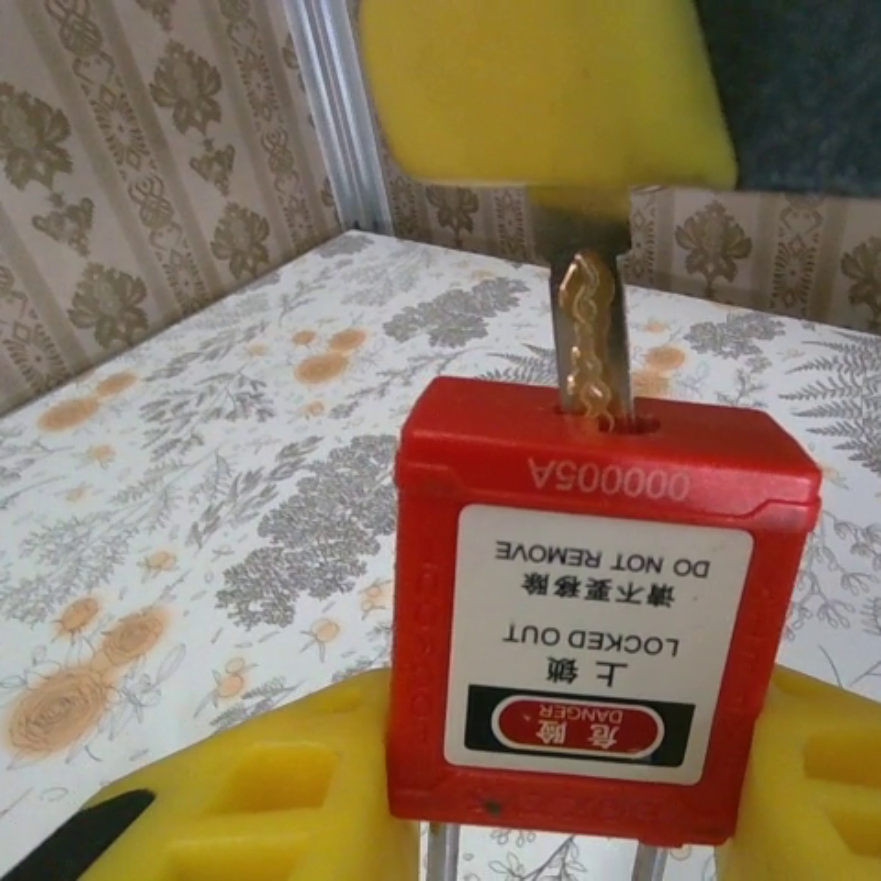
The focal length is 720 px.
To grasp the red padlock located at (597, 606), the gripper must open about 37 mm.
distance from the key located at (590, 340) to the red padlock located at (597, 606) is roughly 25 mm
